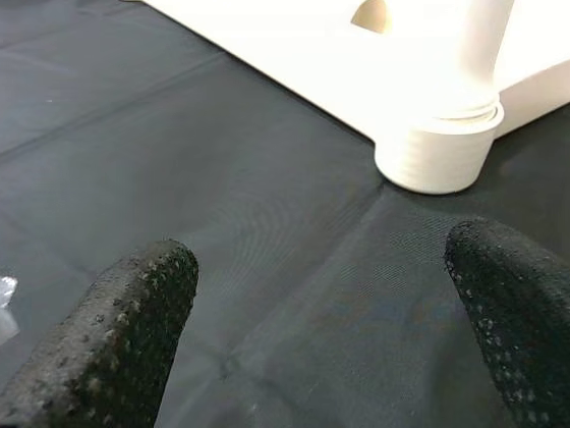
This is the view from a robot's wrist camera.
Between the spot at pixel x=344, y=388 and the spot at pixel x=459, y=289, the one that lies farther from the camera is the spot at pixel x=344, y=388.
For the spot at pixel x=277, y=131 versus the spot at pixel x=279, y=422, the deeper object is the spot at pixel x=277, y=131.
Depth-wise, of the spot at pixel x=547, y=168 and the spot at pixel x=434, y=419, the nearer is the spot at pixel x=434, y=419.
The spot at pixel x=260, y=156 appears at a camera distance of twenty-five centimetres.
